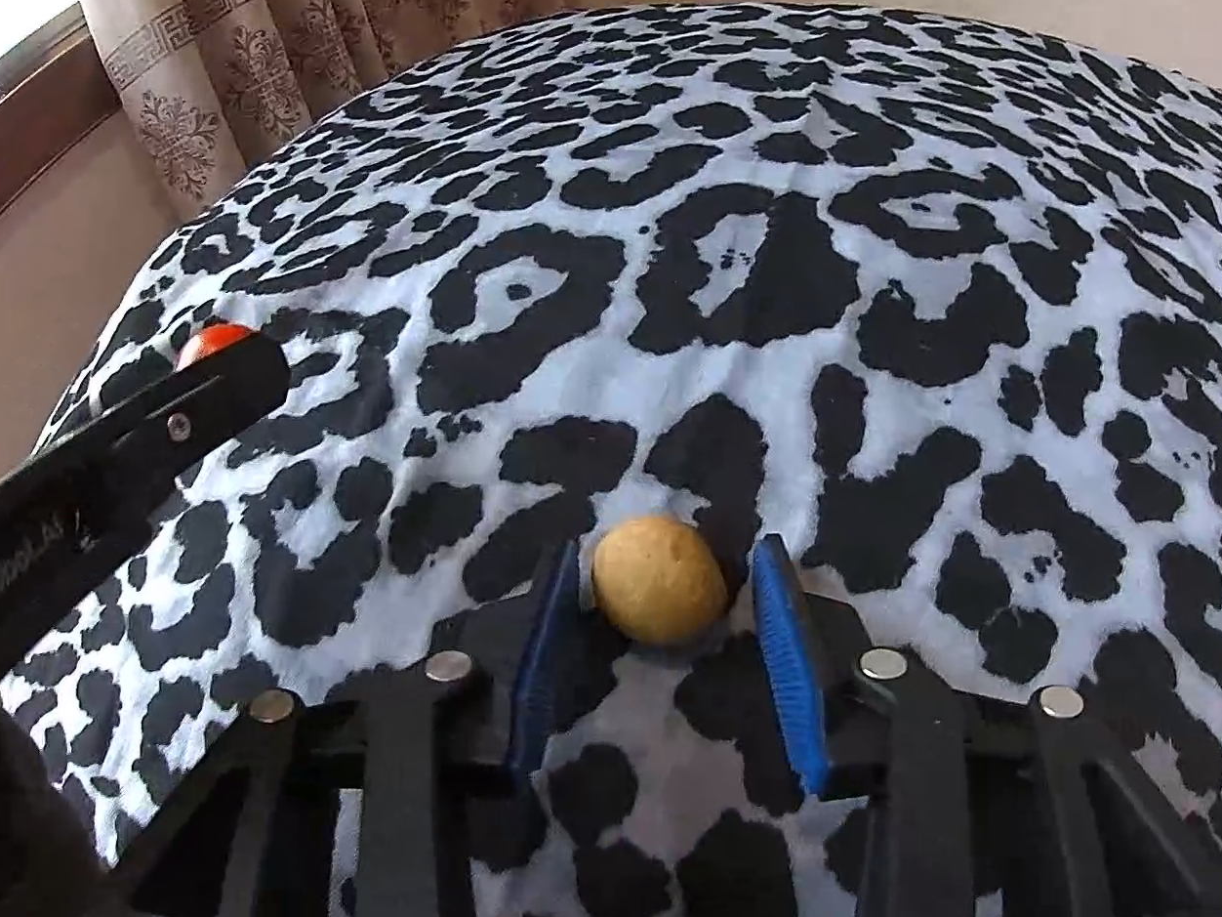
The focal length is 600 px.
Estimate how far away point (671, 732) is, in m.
0.107
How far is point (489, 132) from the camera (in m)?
0.278
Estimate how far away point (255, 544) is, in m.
0.147
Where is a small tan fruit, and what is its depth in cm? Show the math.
Pixel: (658, 584)
Endpoints: (619, 525), (692, 636)
Span in pixels = √((692 - 619)² + (636 - 525)²) = 133 px
Physical span ≈ 2.6 cm
Depth = focal length · physical span / span in pixels = 600 · 2.6 / 133 = 11.7 cm
